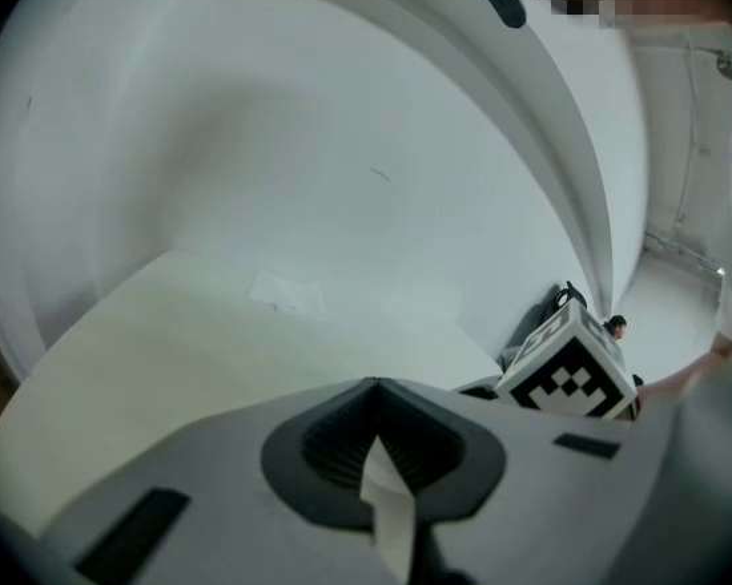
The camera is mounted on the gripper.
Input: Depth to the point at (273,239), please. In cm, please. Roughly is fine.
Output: 36
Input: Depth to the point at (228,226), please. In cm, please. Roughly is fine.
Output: 32
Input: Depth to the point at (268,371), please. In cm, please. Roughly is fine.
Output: 21
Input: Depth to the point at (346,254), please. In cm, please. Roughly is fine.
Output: 42
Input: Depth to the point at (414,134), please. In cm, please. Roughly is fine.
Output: 33
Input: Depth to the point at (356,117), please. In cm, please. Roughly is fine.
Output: 29
